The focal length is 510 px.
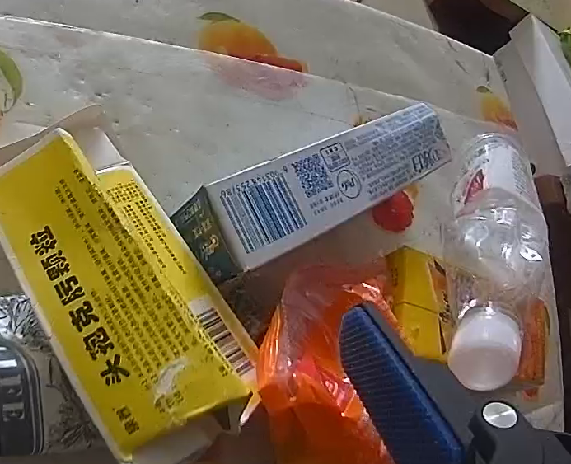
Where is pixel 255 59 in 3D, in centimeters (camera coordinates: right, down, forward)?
(-1.5, -9.9, 28.3)

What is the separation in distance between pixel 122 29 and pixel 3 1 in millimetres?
67

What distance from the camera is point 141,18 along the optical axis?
253 millimetres

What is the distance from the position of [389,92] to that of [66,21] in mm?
213

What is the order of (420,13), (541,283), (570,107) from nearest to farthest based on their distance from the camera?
(541,283)
(570,107)
(420,13)

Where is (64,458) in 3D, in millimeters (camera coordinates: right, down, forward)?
(-80, 93, 174)

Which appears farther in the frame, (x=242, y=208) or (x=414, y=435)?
(x=242, y=208)

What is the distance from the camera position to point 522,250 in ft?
0.758

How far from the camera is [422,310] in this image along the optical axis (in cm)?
23.8

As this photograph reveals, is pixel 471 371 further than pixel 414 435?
Yes

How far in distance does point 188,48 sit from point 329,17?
0.391 ft

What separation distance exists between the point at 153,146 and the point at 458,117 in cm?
24.2

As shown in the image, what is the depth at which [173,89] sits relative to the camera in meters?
0.249

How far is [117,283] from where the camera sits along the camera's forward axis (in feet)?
0.479

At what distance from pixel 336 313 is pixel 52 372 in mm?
112

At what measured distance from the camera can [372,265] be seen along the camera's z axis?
240 millimetres

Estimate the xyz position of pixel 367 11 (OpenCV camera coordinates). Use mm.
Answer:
(69, -160, 354)

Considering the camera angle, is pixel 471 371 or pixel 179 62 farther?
pixel 179 62

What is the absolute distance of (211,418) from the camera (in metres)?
0.146

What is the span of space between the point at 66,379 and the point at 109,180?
0.088 meters

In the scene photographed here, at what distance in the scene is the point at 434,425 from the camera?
8.3cm

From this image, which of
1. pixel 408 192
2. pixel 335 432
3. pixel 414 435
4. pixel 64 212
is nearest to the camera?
pixel 414 435

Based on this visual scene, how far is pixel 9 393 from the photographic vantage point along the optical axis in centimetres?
13.3
